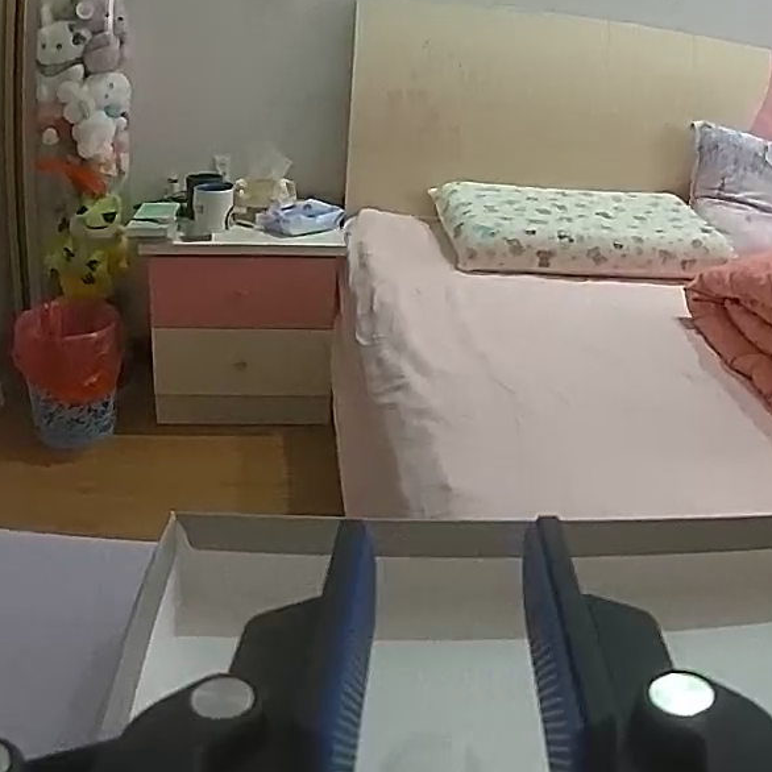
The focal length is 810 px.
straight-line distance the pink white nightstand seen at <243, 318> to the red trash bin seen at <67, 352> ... 40.7 centimeters.
